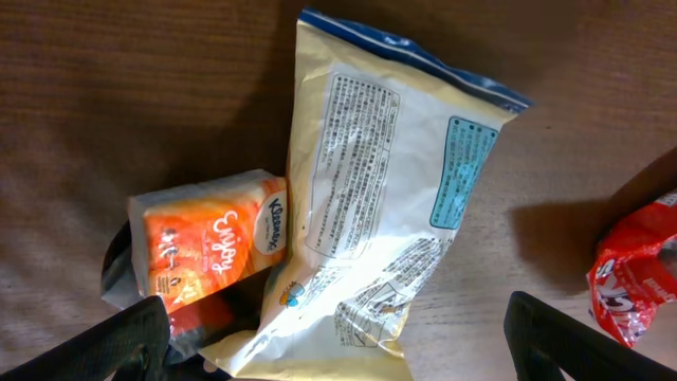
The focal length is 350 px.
Suppose the orange tissue pack seen at (212,238) gets bumped rightward in the photo. Does that move it toward the centre?
yes
If the gripper sweeps from the far left of the camera view to the far right, does it pass the orange tissue pack seen at (212,238) after or before passing its current position?
before
